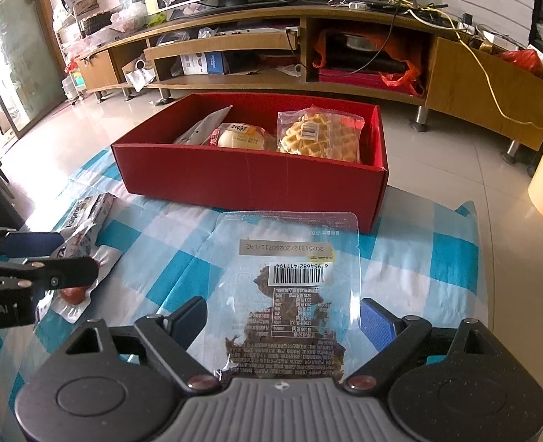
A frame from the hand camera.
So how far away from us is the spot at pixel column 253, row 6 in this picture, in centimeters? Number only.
80.1
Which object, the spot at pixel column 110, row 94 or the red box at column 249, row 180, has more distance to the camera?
spot at pixel column 110, row 94
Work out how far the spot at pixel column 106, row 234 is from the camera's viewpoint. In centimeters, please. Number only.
27.2
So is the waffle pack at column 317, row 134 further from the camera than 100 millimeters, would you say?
Yes.
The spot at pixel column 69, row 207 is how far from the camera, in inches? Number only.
12.4
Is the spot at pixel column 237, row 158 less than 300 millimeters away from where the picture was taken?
Yes.
